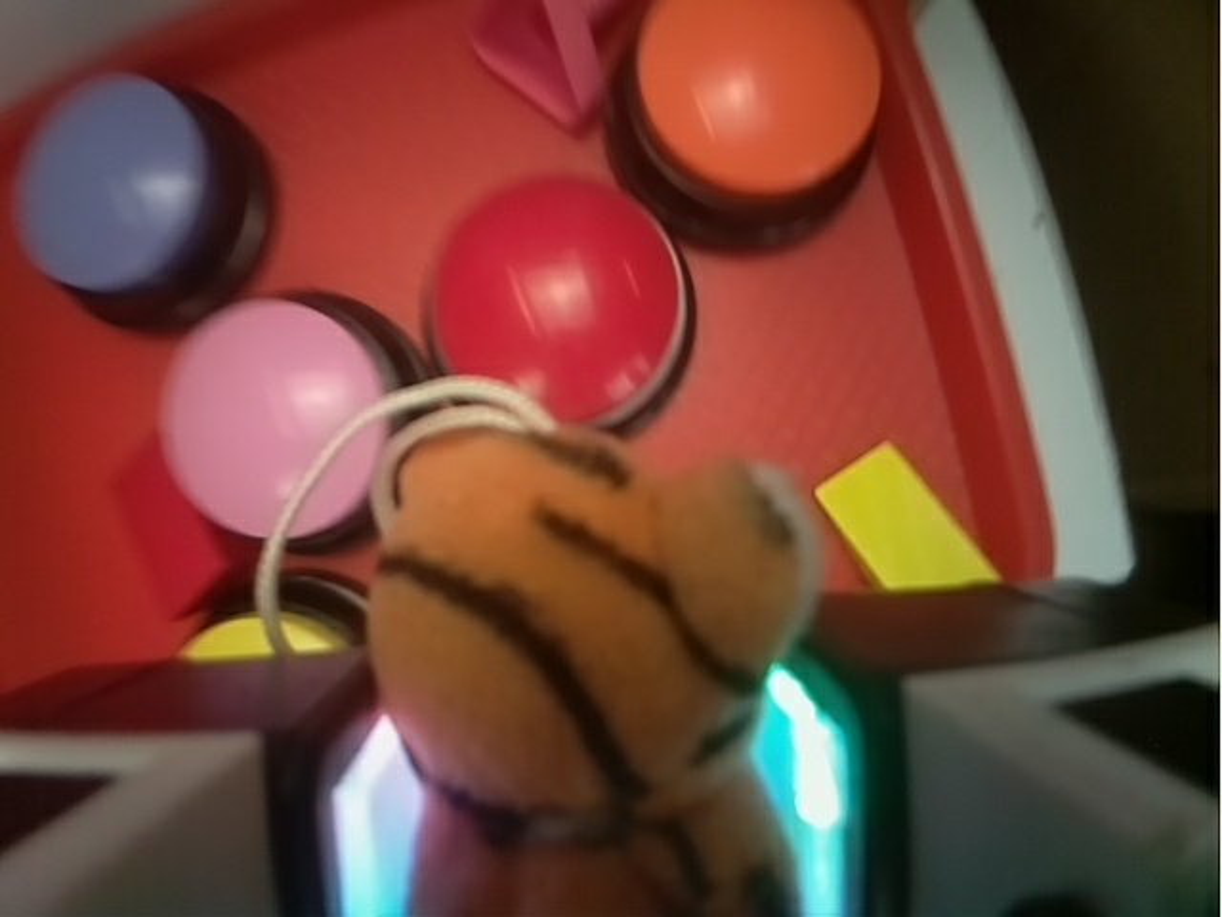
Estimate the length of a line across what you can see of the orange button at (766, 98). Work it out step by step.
Physical span ≈ 6.7 cm
Edge pixels: (642, 98), (877, 98)
Span in the image = 877 − 642 = 235 px
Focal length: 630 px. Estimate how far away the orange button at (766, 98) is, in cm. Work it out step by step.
Distance from the camera = focal length × physical span / span in the image = 630 × 6.7 / 235 = 18.0 cm
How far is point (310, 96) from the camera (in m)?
0.212
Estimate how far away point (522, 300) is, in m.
0.180
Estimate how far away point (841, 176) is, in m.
0.182
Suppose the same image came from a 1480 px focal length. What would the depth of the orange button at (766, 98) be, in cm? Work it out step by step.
Distance from the camera = focal length × physical span / span in the image = 1480 × 6.7 / 235 = 42.2 cm
